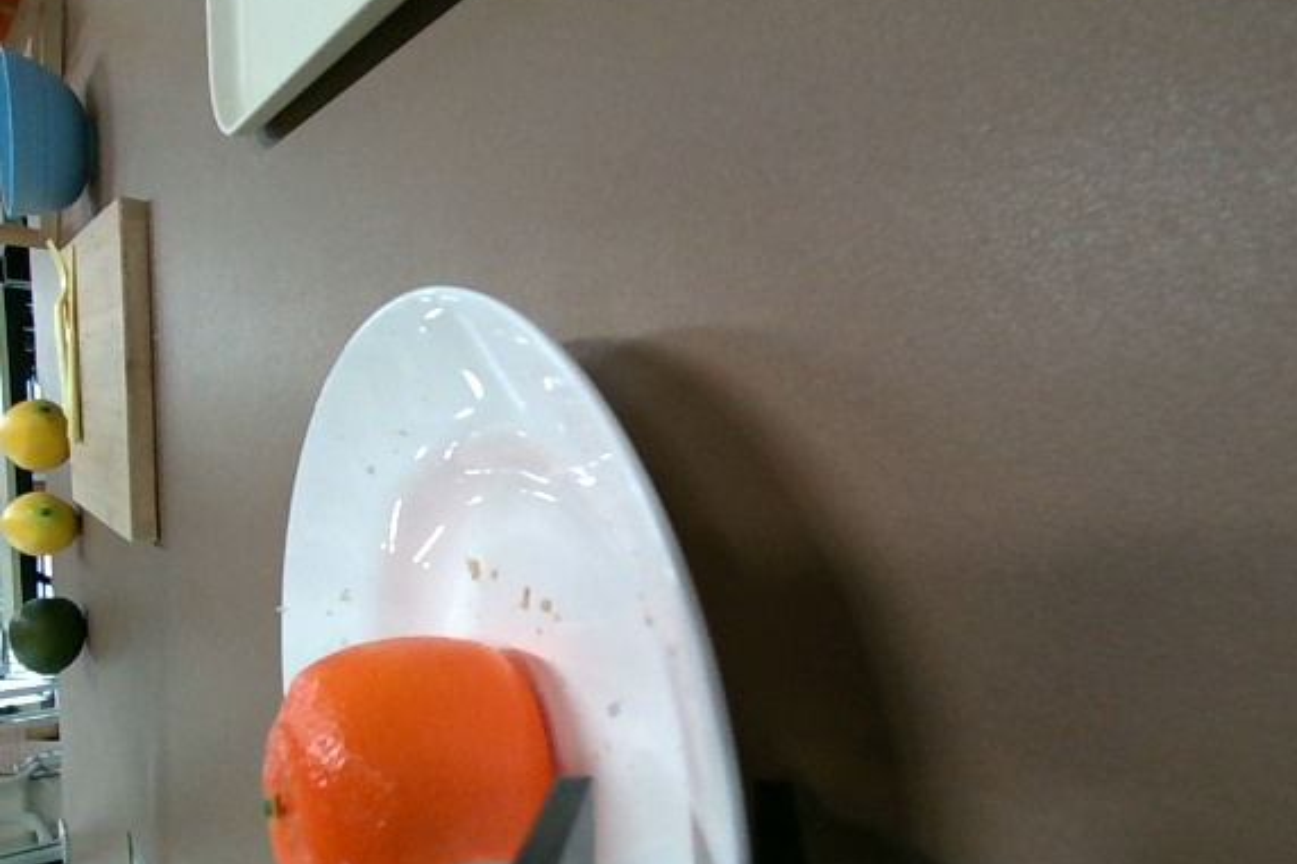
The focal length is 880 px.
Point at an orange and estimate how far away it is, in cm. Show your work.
Pixel: (411, 758)
Endpoints: (268, 807), (550, 747)
Size in pixels = sqrt((550 - 268)^2 + (807 - 747)^2) = 288 px
Actual size: about 6.2 cm
Depth = focal length * actual size / size in pixels = 880 * 6.2 / 288 = 18.9 cm
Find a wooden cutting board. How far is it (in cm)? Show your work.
Pixel: (114, 459)
Endpoints: (106, 210), (115, 529)
Size in pixels = sqrt((115 - 106)^2 + (529 - 210)^2) = 319 px
Actual size: about 24.0 cm
Depth = focal length * actual size / size in pixels = 880 * 24.0 / 319 = 66.2 cm
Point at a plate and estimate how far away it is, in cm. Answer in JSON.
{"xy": [477, 500], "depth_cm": 24.1}
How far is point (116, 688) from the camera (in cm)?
81.5
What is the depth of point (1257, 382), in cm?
10.8
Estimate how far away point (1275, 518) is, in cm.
10.8
